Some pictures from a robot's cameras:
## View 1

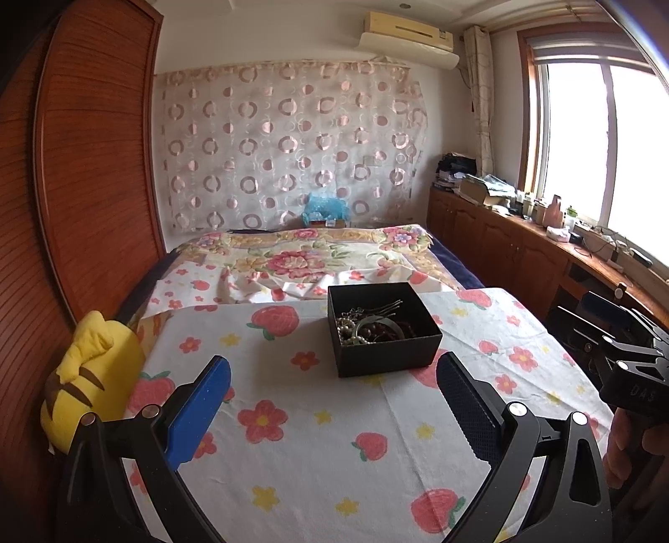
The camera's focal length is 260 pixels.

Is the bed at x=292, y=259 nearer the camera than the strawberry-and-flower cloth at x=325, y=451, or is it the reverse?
strawberry-and-flower cloth

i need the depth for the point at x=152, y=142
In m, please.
1.52

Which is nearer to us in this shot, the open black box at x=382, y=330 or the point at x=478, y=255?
open black box at x=382, y=330

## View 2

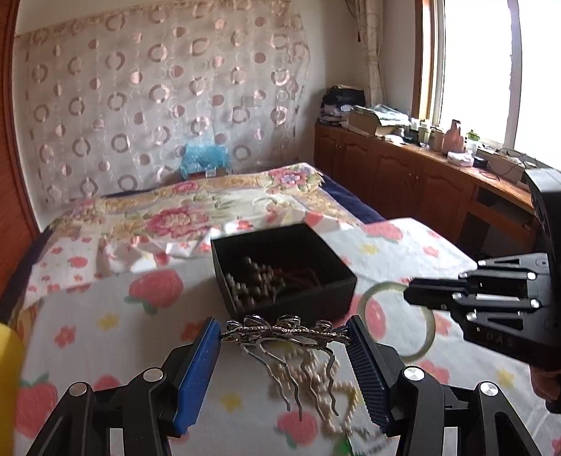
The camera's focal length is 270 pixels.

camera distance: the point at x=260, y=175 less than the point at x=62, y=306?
no

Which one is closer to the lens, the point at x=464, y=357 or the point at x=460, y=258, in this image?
point at x=464, y=357

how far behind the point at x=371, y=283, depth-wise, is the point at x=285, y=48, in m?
1.50

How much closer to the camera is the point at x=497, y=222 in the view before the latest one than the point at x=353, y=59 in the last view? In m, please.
0.68

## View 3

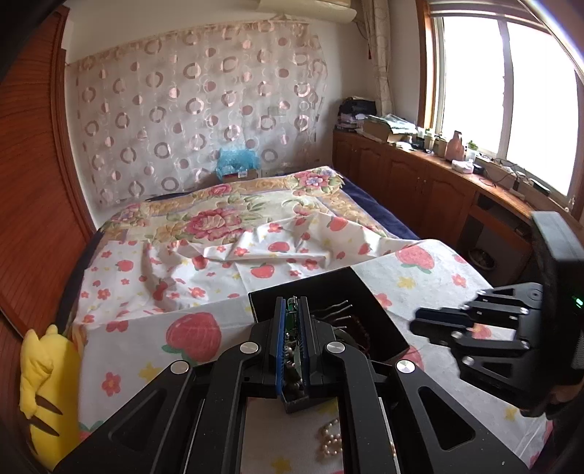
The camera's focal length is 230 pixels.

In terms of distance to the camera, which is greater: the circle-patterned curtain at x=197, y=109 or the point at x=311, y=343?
circle-patterned curtain at x=197, y=109

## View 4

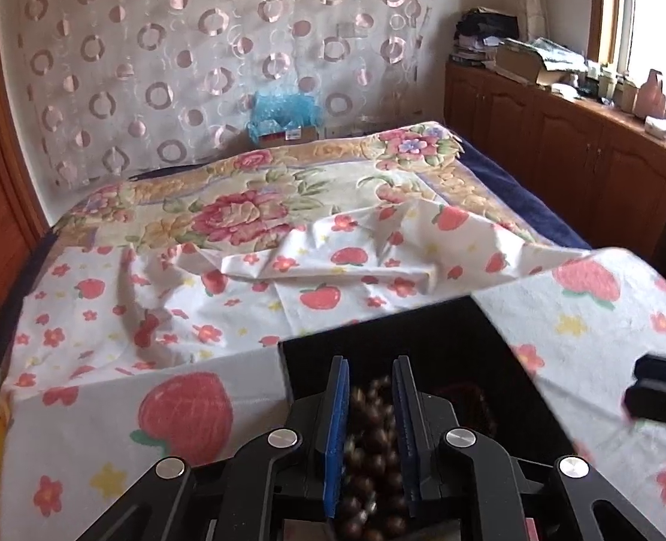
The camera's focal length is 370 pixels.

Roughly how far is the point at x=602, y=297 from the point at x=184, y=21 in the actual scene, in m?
1.95

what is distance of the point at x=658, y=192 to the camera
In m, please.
0.86

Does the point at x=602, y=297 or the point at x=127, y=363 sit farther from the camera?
point at x=127, y=363

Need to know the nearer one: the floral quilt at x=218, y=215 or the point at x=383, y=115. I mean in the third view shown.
floral quilt at x=218, y=215

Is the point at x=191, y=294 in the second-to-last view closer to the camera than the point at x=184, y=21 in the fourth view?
yes

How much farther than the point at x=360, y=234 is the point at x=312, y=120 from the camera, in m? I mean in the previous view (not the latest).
1.13

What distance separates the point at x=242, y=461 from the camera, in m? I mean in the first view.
0.20

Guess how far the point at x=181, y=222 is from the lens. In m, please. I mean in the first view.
1.93

